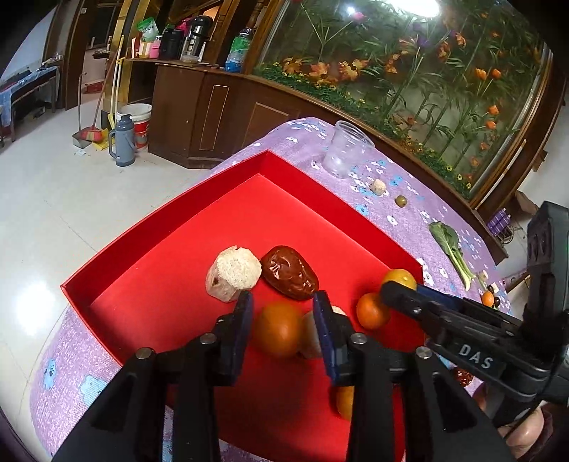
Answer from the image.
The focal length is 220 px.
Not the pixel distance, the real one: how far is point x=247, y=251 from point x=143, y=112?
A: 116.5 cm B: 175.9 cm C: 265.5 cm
B

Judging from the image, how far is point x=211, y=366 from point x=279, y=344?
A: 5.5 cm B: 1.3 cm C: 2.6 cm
A

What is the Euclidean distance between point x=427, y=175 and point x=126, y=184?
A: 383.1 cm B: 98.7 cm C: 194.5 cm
C

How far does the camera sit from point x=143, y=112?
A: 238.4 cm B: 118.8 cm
B

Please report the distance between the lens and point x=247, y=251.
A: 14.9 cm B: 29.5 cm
A

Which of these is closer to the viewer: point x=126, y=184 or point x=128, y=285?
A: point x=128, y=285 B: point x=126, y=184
A

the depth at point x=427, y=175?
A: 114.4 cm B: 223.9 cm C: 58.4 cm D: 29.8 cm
A

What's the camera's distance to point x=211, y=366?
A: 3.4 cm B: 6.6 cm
B

